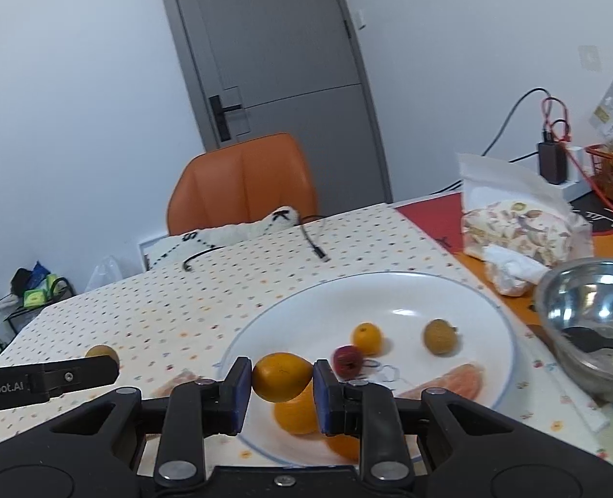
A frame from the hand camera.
Given pixel x=407, y=480 and pixel x=379, y=100, return the one closer to the camera.
pixel x=407, y=480
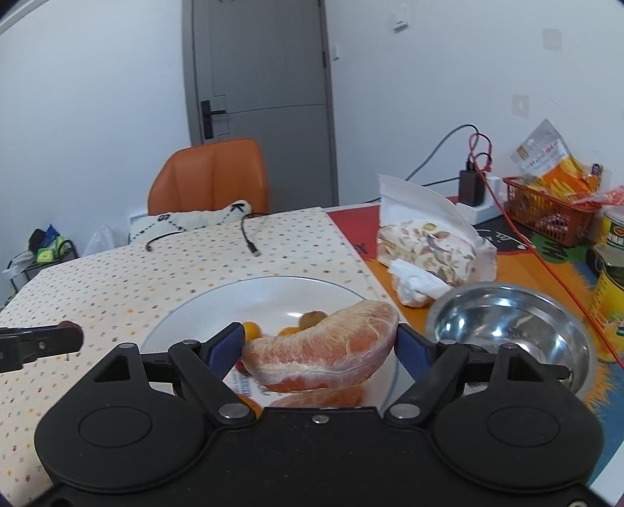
Given pixel x=500, y=289 and pixel x=369, y=258, return the one closer to the camera.
pixel x=500, y=289
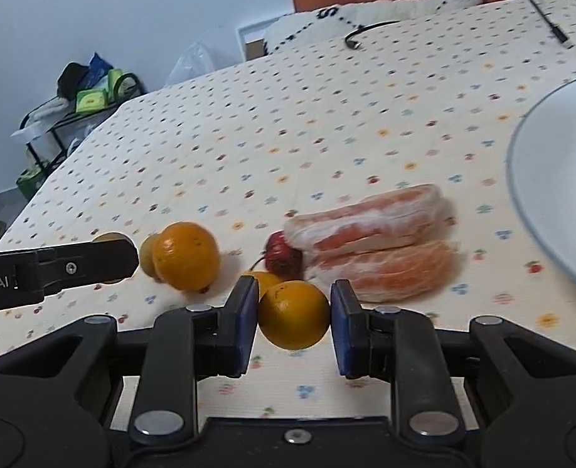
Given pixel x=437, y=105 and pixel x=403, y=9, return the one closer to the camera.
pixel x=437, y=105
